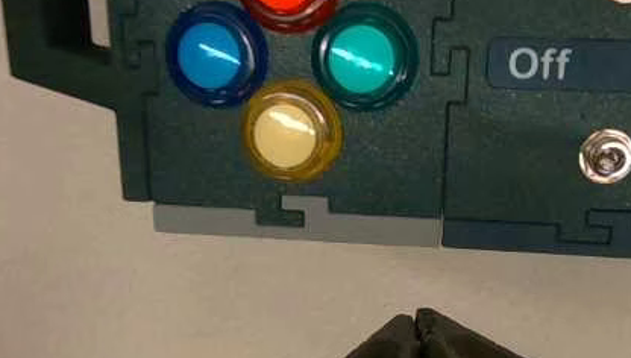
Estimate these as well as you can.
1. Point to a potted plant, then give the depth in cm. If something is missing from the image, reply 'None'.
None
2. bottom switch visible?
yes
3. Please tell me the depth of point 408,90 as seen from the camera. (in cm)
Roughly 20.1 cm.
